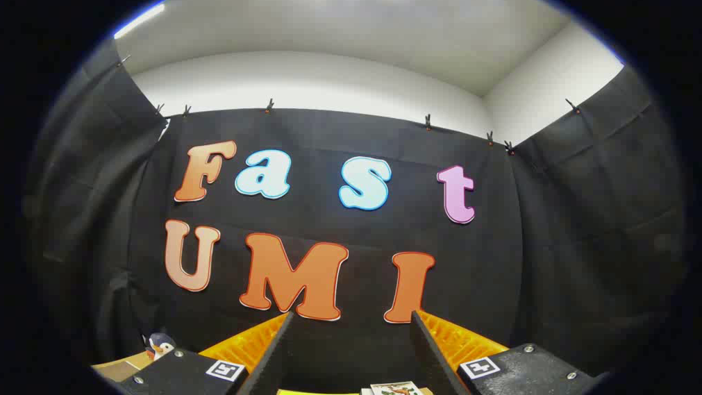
[request] I need to know which is nearer the camera, pixel column 223, row 151 or pixel column 480, row 268.
[reply] pixel column 480, row 268
[request] I need to know which is nearer the camera, pixel column 422, row 169 or pixel column 244, row 77.
[reply] pixel column 422, row 169
[request] how far away is pixel column 183, row 333 from the camera in this shot
A rough figure will do. Spell it out.
[reply] six hundred millimetres
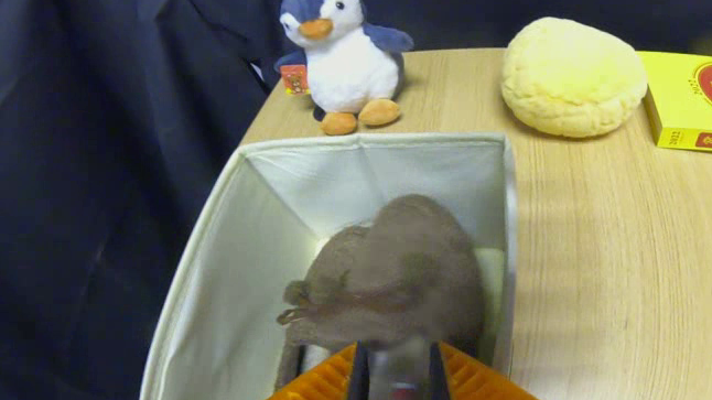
[request] I need to know which is nearer the camera, the storage box at column 212, row 278 or the plush penguin at column 344, row 52.
[reply] the storage box
[request] I need to know which is nearer the camera, pixel column 692, row 90 or the wooden table at column 675, row 300.
[reply] the wooden table at column 675, row 300
[request] how far away is the yellow cushion at column 570, row 77 from the camera in this shot
A rough figure will do. Spell it out.
[reply] two hundred ninety millimetres
